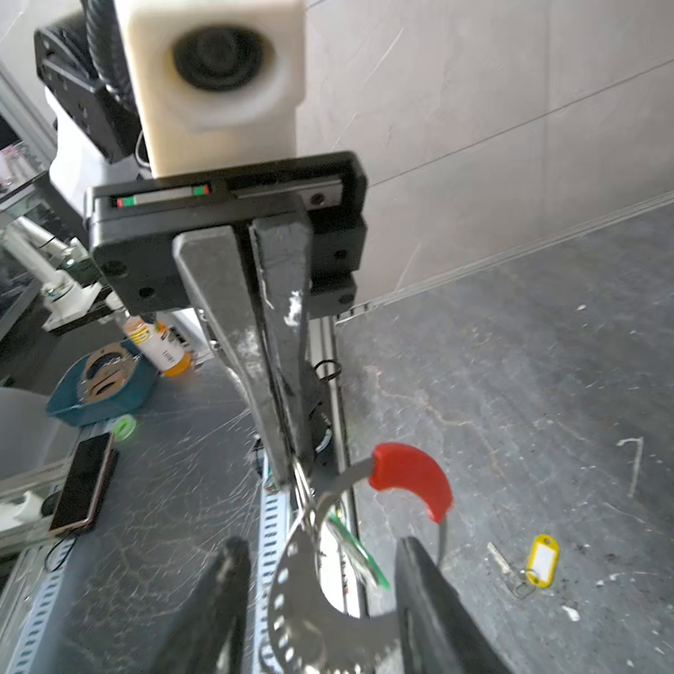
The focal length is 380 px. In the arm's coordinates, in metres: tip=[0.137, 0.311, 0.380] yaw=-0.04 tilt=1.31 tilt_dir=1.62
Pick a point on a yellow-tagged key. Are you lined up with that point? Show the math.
Yellow-tagged key: at (541, 559)
Where the gripper would land if lowered straight down: below the picture
Offset right in the picture ~ 0.113 m
Offset up in the picture ~ 0.100 m
Picture right, in the arm's axes = (cos(yaw), sin(yaw)) = (cos(-0.04), sin(-0.04)) = (0.999, -0.040)
Picture up, in the arm's axes = (-sin(yaw), cos(yaw)) = (0.040, 0.999)
Move = offset right * picture right + offset up * picture up = 0.113 * (0.999, -0.040) + 0.100 * (0.040, 0.999) = (0.117, 0.095) m
Goal = tip + move = (0.137, 0.311) + (0.117, 0.095) = (0.254, 0.406) m
Length of the move = sqrt(0.117**2 + 0.095**2) = 0.151 m
Lined up (within 0.02 m)? 0.151 >= 0.02, so no
